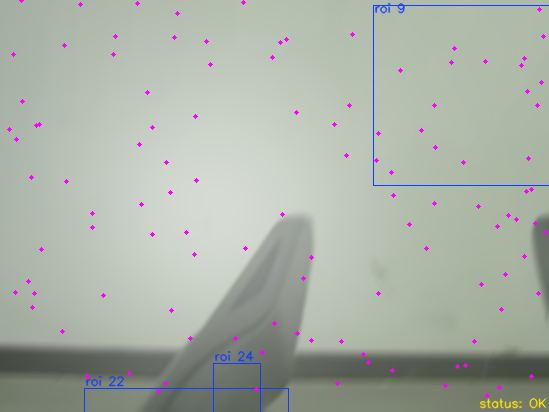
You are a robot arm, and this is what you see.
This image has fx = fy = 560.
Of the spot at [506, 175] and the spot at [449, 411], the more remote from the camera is the spot at [449, 411].
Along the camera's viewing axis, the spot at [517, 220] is 628 mm out.
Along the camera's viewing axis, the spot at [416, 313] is 728 mm out.
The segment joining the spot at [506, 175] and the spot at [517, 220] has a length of 69 mm.
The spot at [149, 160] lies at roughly 649 mm from the camera.
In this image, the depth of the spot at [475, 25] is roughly 509 mm.
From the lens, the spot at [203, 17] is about 551 mm away.
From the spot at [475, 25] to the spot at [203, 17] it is 258 mm.
